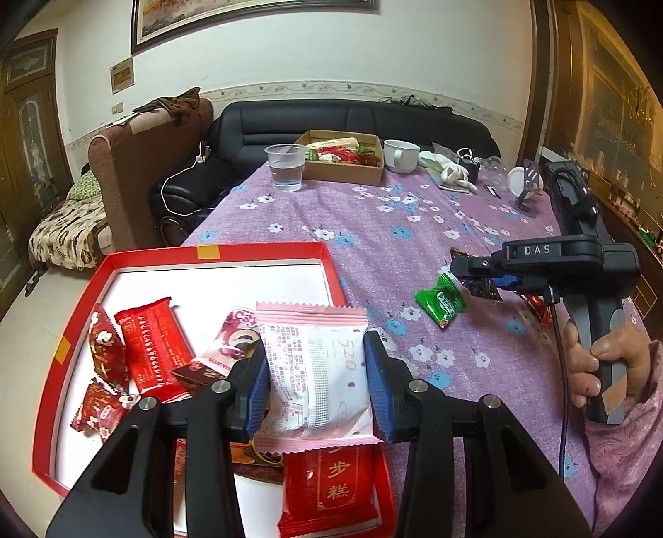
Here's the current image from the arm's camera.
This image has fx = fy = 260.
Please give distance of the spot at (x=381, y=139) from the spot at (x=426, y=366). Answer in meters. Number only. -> 1.437
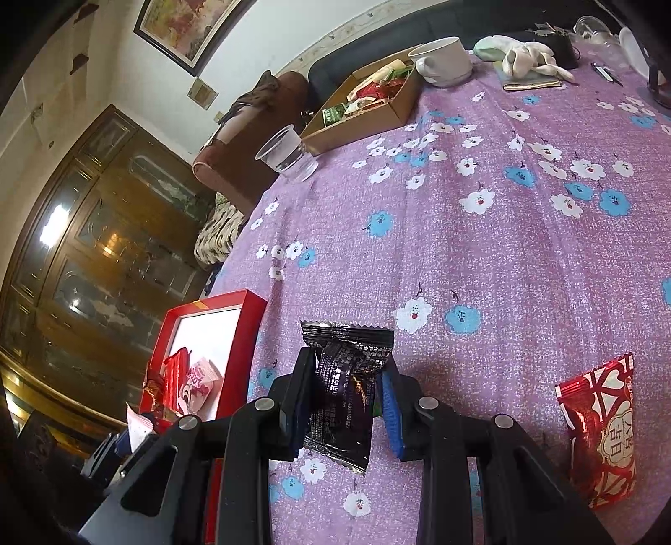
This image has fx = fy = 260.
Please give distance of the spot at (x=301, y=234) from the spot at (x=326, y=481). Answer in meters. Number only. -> 0.237
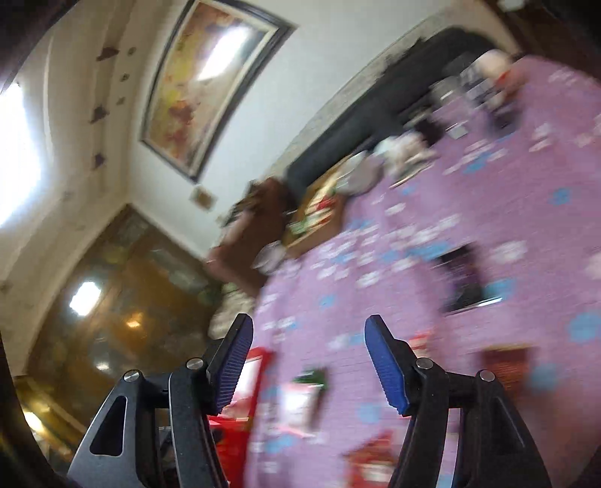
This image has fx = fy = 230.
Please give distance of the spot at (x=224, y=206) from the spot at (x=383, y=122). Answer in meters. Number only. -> 1.943
